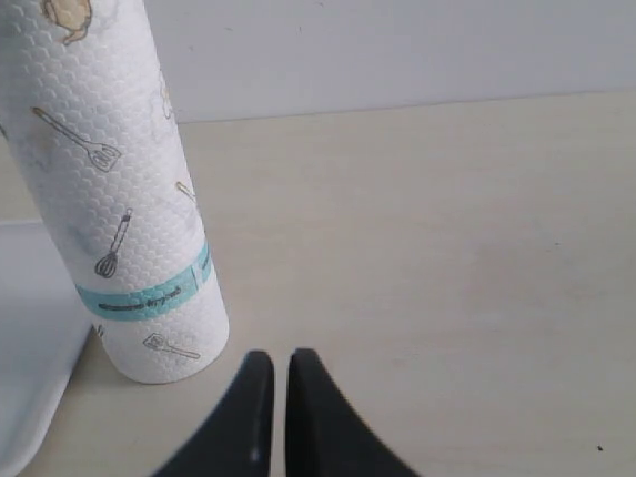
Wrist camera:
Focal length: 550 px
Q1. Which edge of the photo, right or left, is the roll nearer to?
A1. Left.

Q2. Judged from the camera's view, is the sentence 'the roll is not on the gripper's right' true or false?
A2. True.

